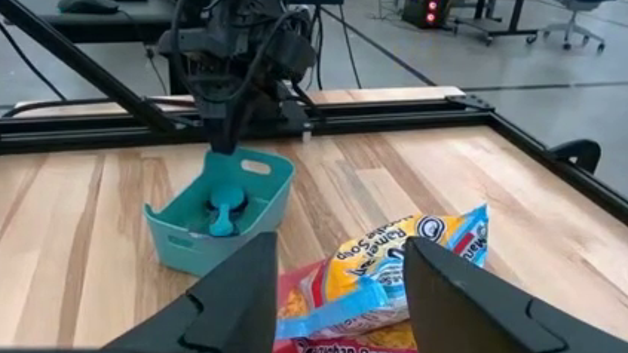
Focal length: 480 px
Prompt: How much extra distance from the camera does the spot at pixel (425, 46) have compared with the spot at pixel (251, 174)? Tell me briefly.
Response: Just about 384.7 cm.

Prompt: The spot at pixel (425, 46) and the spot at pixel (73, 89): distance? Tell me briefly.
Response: approx 403.5 cm

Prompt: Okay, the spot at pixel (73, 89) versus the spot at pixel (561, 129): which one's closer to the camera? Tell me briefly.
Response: The spot at pixel (73, 89), I think.

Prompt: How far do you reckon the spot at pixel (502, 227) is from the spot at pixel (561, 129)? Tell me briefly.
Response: About 275.7 cm, straight-line.

